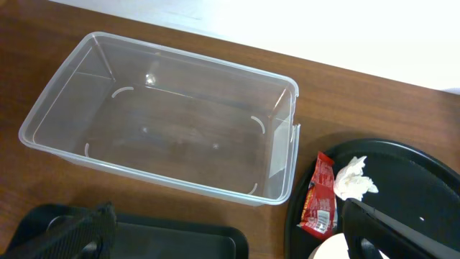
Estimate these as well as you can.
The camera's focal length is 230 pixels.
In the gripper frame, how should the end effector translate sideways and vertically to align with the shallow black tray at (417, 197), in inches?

It's 12 in right and 8 in down.

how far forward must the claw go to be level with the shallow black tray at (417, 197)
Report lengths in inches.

Looks like 9 in.

